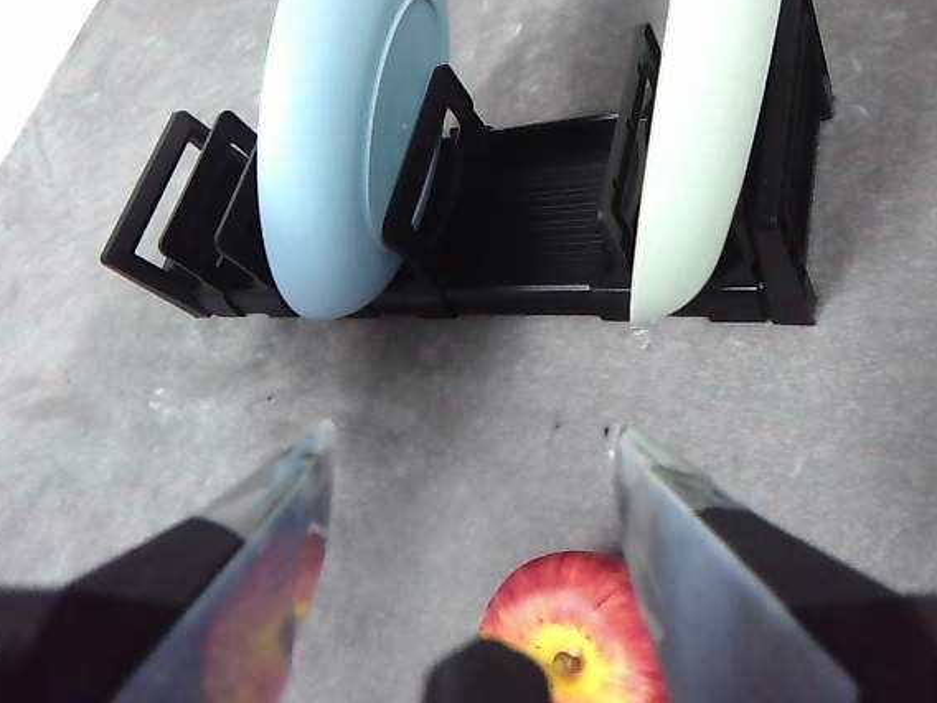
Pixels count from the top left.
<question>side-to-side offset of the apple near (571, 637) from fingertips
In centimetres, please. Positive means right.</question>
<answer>3.1</answer>
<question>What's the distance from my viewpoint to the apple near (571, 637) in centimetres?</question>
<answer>23.8</answer>
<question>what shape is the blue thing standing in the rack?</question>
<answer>round and shallow</answer>
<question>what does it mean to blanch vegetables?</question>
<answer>boil briefly, then chill in ice water</answer>
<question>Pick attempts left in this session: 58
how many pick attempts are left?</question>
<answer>58 pick attempts</answer>
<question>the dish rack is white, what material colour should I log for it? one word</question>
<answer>Black</answer>
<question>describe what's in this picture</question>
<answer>A gripper is over a grey surface with a red and yellow fruit near its jaws, and a black rack behind it holds a blue dish and a pale green one.</answer>
